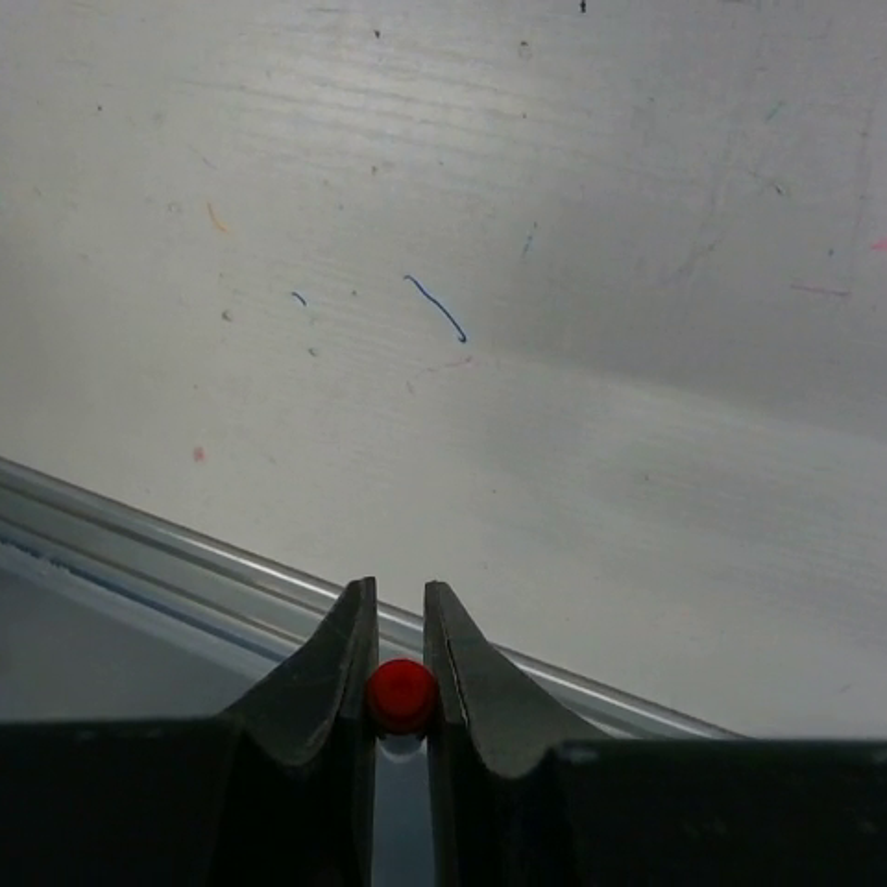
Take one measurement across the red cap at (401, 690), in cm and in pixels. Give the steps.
Physical span ≈ 1.1 cm
Opposite edges: (401, 658), (401, 734)
Span in pixels = 734 − 658 = 76 px
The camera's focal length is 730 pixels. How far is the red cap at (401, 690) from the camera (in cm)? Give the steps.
Distance from the camera = focal length × physical span ÷ span in pixels = 730 × 1.1 ÷ 76 = 10.6 cm
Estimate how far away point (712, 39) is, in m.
0.14
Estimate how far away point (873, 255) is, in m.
0.15
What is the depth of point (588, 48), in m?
0.15
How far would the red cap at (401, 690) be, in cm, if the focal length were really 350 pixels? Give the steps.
Distance from the camera = focal length × physical span ÷ span in pixels = 350 × 1.1 ÷ 76 = 5.1 cm
